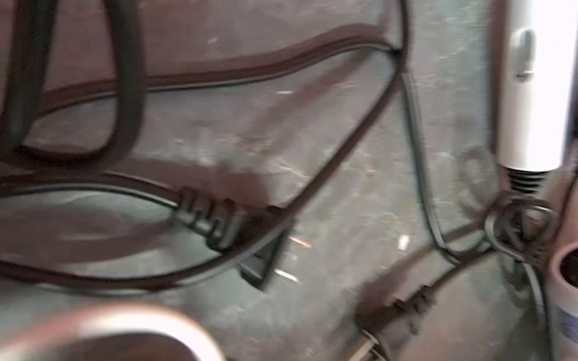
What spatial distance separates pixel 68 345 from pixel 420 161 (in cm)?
16.1

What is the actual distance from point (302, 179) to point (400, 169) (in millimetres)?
58

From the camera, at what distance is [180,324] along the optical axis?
4.87 inches

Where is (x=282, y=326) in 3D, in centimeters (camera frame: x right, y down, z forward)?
(-0.2, 5.6, 16.9)

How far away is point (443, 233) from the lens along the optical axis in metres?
0.223

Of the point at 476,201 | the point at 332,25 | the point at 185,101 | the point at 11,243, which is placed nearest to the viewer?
the point at 11,243

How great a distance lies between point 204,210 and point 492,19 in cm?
19.5

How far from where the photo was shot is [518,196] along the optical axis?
22.3 centimetres

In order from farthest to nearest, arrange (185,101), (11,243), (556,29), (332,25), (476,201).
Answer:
1. (476,201)
2. (556,29)
3. (332,25)
4. (185,101)
5. (11,243)

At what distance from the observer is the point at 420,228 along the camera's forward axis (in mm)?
211

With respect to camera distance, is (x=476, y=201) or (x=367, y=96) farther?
(x=476, y=201)

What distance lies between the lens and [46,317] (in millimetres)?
122

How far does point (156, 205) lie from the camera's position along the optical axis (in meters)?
0.136

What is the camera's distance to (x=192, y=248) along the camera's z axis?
0.145 metres

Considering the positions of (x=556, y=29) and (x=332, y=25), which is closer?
(x=332, y=25)

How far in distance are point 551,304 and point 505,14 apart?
0.191 meters

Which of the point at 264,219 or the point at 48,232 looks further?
the point at 264,219

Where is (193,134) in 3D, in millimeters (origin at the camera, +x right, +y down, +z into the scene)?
(-31, -15, 140)

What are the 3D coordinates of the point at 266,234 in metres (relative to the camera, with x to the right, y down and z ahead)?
(-0.007, 0.016, 0.134)

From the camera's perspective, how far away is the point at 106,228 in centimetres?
12.9

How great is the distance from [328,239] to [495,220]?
107 millimetres

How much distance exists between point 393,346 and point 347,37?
13.1cm

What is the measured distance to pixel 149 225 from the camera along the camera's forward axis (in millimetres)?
136
